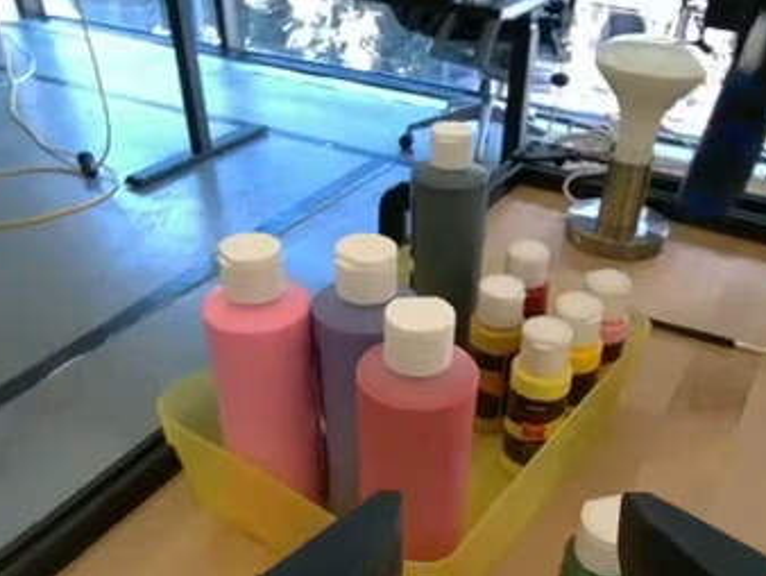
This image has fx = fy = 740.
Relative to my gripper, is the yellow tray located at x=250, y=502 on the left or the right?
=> For the yellow tray located at x=250, y=502, it's left.
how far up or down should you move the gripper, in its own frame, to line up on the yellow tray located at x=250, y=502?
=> Move 0.122 metres down.
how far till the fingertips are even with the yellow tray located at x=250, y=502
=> 0.233 metres more.
